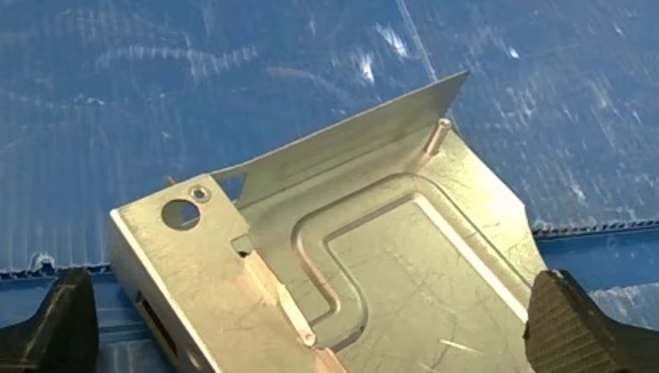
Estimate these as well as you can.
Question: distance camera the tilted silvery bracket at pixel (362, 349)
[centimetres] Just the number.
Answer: 16.2

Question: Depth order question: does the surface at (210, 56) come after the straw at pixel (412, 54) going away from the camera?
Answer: not in frame

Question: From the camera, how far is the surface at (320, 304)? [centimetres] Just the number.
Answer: 16.7

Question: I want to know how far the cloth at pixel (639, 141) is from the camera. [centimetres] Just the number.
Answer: no cloth in this image

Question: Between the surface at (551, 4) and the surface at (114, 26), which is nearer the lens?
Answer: surface at (114, 26)

